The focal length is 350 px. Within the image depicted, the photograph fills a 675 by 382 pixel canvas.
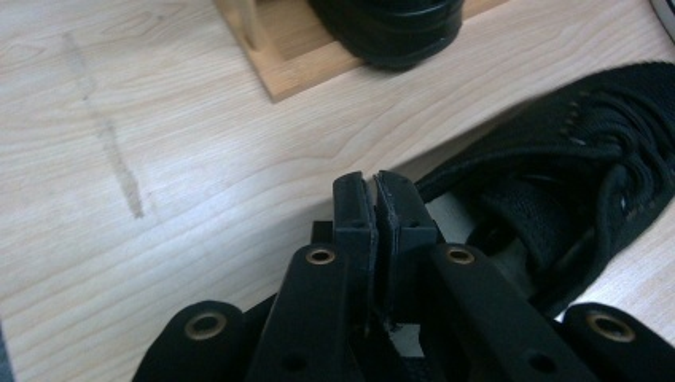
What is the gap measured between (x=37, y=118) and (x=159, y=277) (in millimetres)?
133

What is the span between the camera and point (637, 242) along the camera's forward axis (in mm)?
221

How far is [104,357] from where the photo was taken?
0.176 metres

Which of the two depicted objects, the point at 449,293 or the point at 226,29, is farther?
the point at 226,29

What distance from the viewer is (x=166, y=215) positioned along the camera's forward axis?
202mm

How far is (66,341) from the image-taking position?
0.177 meters

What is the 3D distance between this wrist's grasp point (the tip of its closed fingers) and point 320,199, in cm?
10.2

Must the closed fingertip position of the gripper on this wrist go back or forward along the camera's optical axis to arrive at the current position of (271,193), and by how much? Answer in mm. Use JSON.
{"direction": "forward", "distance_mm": 99}

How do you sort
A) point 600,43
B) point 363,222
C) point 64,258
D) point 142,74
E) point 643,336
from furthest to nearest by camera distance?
point 600,43 > point 142,74 > point 64,258 > point 363,222 > point 643,336

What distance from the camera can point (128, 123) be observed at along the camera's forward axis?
0.219 meters

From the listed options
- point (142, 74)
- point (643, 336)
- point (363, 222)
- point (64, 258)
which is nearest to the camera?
point (643, 336)

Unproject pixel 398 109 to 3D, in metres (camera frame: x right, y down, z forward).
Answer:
(0.042, -0.057, 0.240)

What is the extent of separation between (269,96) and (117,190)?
111mm

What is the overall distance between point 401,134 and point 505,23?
139mm

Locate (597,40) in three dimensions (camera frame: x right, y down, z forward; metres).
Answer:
(0.211, -0.122, 0.277)

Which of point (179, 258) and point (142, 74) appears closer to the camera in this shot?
point (179, 258)

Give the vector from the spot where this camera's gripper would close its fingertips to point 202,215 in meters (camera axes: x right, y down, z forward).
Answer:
(-0.089, 0.007, 0.091)

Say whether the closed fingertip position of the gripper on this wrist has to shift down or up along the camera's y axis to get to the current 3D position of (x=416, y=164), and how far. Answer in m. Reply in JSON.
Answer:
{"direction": "up", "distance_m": 0.025}

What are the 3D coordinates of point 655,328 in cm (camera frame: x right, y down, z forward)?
(18.8, 8.1, 20.4)

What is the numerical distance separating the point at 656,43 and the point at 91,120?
0.429 m

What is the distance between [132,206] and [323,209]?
11.3 cm

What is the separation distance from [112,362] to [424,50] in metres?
0.251

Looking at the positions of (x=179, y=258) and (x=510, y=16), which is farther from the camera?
(x=510, y=16)

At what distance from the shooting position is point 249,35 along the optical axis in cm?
22.5

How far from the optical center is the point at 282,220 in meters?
0.207

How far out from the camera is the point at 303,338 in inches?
2.11

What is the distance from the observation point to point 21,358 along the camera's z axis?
0.173 meters
